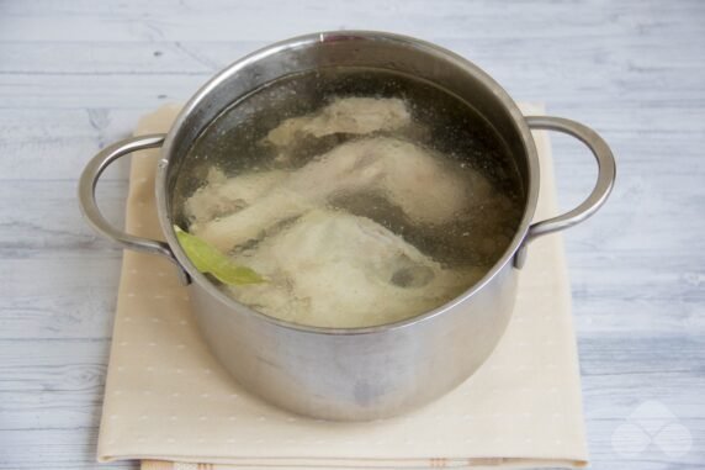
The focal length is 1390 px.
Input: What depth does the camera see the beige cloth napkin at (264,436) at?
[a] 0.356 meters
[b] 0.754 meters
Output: b
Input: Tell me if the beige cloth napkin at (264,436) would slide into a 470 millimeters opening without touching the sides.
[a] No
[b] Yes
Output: b
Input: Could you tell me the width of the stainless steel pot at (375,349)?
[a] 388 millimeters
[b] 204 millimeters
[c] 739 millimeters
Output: b
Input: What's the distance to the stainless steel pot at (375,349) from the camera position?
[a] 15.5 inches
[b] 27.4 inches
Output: b
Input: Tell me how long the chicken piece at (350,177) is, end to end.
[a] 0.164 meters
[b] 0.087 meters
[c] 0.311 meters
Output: a
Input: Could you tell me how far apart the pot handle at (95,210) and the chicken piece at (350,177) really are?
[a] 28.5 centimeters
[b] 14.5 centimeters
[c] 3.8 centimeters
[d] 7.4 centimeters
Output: b
